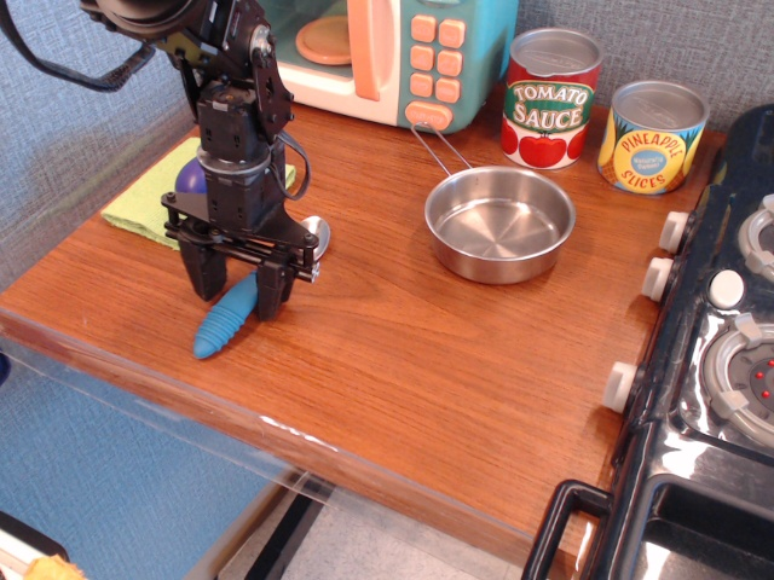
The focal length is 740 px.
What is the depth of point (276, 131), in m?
0.40
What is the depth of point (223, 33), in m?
0.33
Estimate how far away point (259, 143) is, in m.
0.40
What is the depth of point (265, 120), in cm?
38.0
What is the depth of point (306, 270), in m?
0.43
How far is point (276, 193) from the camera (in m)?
0.44
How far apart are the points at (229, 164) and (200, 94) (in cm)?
4.0
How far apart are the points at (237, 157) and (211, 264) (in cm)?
9.7
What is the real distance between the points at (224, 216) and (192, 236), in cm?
3.2
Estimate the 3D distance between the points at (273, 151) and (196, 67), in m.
0.08
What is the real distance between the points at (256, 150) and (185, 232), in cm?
7.9
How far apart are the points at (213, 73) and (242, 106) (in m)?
0.02
